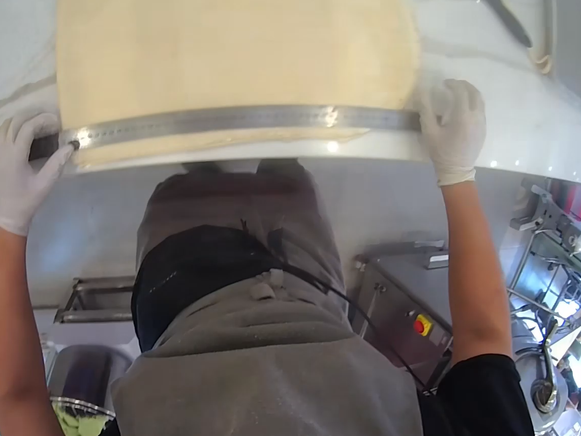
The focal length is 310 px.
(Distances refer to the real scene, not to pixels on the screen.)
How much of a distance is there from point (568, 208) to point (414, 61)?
2136mm

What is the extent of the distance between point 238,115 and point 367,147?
175 millimetres

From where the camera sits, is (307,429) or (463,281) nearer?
(307,429)

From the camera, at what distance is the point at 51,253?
113.0 centimetres

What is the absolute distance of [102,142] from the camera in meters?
0.32

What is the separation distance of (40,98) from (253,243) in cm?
35.5

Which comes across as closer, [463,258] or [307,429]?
[307,429]

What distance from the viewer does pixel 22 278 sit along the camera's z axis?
27.1 centimetres

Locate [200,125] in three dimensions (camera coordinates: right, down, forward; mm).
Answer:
(-106, -112, 349)

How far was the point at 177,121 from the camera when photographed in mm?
340

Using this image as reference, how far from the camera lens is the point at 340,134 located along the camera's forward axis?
0.39 m

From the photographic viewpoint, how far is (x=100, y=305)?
1.34 m

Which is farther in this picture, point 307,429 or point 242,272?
point 242,272

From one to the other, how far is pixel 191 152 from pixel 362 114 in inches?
8.72

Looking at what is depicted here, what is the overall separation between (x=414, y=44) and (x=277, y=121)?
0.22 metres

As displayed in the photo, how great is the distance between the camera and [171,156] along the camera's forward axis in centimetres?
35.8

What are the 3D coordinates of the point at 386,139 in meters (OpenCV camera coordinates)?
(0.132, -0.110, 0.408)

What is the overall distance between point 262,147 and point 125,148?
0.17m

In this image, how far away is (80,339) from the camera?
929mm

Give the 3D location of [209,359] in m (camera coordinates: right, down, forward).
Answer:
(-0.068, 0.119, 0.238)

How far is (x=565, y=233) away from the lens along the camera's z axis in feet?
4.92
